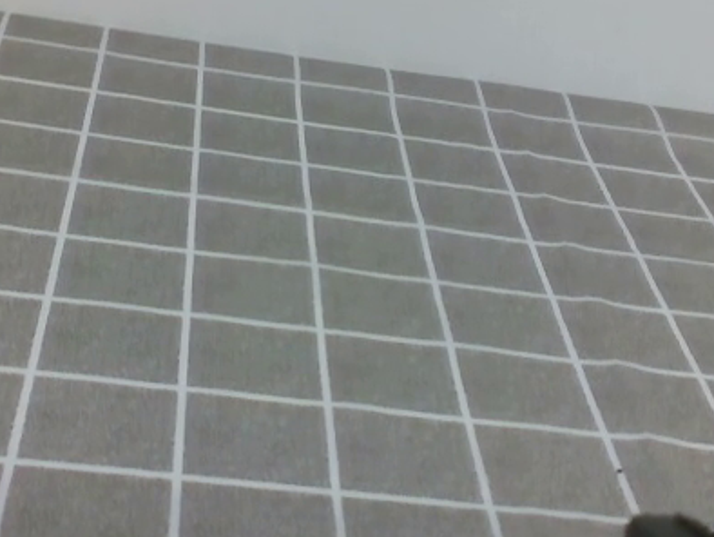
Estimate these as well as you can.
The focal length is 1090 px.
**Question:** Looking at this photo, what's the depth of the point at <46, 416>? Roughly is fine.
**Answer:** Close to 318 mm.

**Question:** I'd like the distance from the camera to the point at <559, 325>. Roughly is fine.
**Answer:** That's 415 mm.

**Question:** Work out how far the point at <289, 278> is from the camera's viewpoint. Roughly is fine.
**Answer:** The point at <289, 278> sits about 399 mm away.

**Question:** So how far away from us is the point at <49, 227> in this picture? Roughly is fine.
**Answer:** I'd estimate 389 mm.

